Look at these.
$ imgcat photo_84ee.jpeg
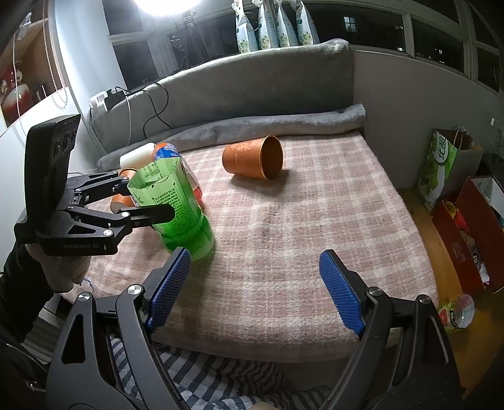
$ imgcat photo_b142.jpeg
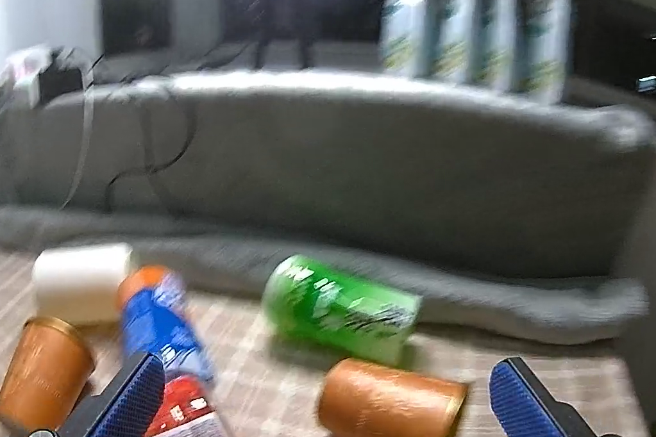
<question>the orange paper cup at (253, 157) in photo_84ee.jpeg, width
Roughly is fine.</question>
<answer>It's about 0.06 m across.</answer>
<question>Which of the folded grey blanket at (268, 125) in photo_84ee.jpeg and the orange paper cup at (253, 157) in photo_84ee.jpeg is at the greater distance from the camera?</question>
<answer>The folded grey blanket, it's more distant.</answer>
